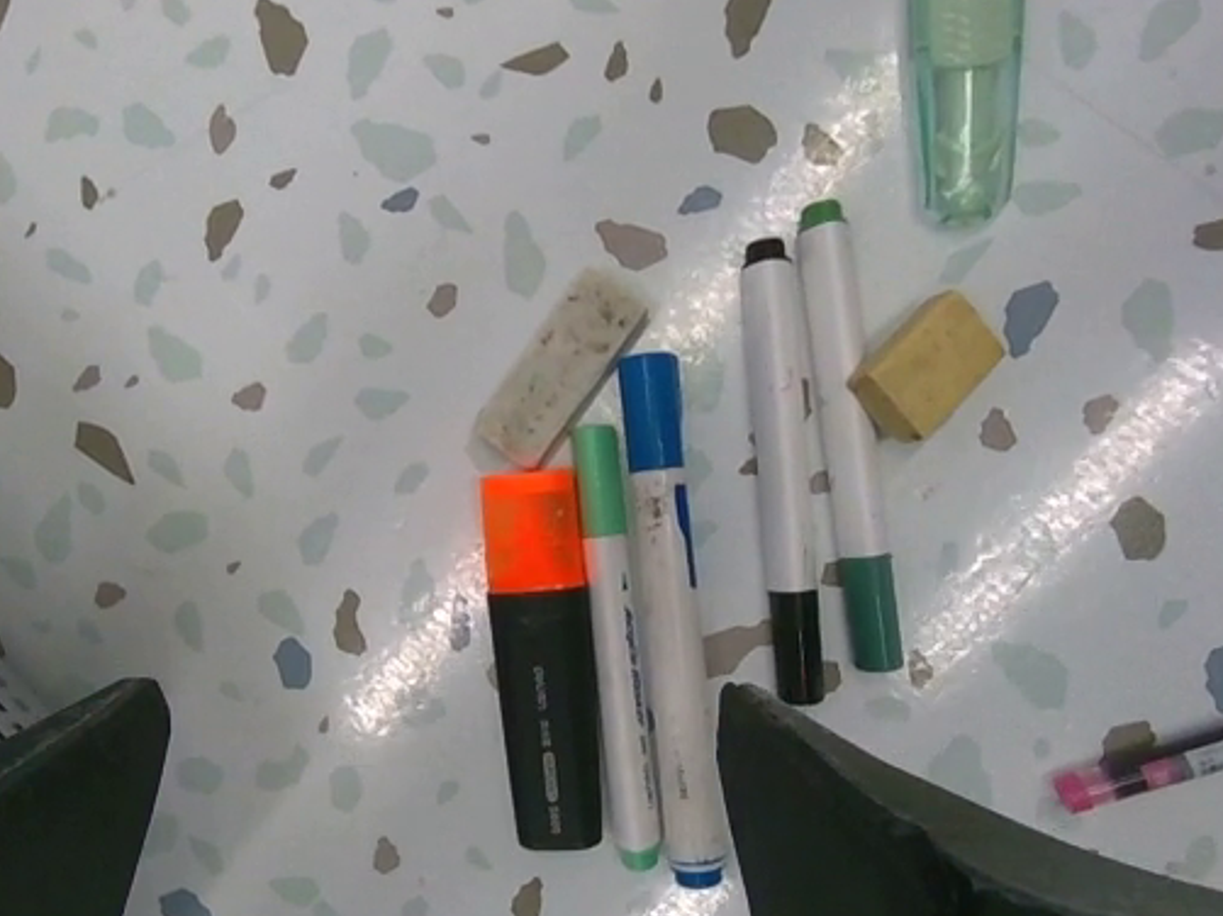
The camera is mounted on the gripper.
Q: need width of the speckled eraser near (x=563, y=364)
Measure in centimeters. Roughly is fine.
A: Roughly 2 centimeters.
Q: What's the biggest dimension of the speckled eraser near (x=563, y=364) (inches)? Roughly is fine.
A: Best guess, 2 inches.
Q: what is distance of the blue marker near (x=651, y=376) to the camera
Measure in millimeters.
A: 249 millimeters, roughly.
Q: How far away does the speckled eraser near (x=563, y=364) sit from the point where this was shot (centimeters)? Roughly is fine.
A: I'd say 26 centimeters.
